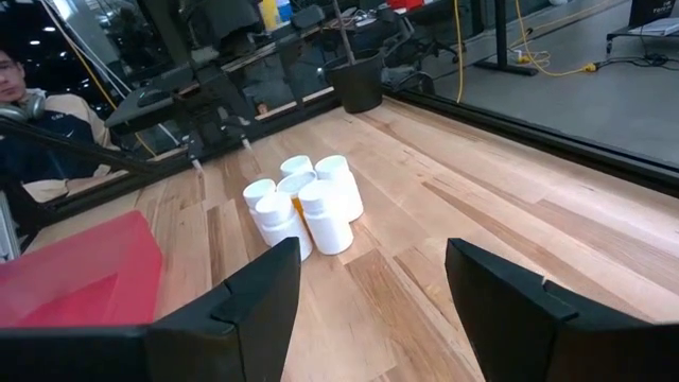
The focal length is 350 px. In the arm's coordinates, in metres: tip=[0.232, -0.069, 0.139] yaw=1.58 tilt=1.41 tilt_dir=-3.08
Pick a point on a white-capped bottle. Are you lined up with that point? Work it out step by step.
White-capped bottle: pixel (319, 196)
Going straight down, the gripper lands: below the picture
Error right in the picture ≈ -0.063 m
Error up in the picture ≈ 0.196 m
Picture right, in the arm's axes = (cos(yaw), sin(yaw)) = (cos(1.58), sin(1.58)) = (-0.009, 1.000)
Picture up, in the arm's axes = (-sin(yaw), cos(yaw)) = (-1.000, -0.009)
Move = error right × picture right + error up × picture up = -0.063 × (-0.009, 1.000) + 0.196 × (-1.000, -0.009) = (-0.195, -0.065) m
New position = tip + move = (0.232, -0.069) + (-0.195, -0.065) = (0.037, -0.134) m
Distance to move = √((-0.195)² + (-0.065)²) = 0.206 m
Lined up (within 0.02 m)? 0.206 ≥ 0.02, so no
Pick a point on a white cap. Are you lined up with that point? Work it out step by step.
White cap: pixel (262, 187)
Going straight down, the gripper lands: below the picture
Error right in the picture ≈ -0.132 m
Error up in the picture ≈ 0.241 m
Picture right, in the arm's axes = (cos(yaw), sin(yaw)) = (cos(1.58), sin(1.58)) = (-0.009, 1.000)
Picture up, in the arm's axes = (-sin(yaw), cos(yaw)) = (-1.000, -0.009)
Move = error right × picture right + error up × picture up = -0.132 × (-0.009, 1.000) + 0.241 × (-1.000, -0.009) = (-0.240, -0.134) m
New position = tip + move = (0.232, -0.069) + (-0.240, -0.134) = (-0.008, -0.203) m
Distance to move = √((-0.240)² + (-0.134)²) = 0.275 m
Lined up (within 0.02 m)? 0.275 ≥ 0.02, so no
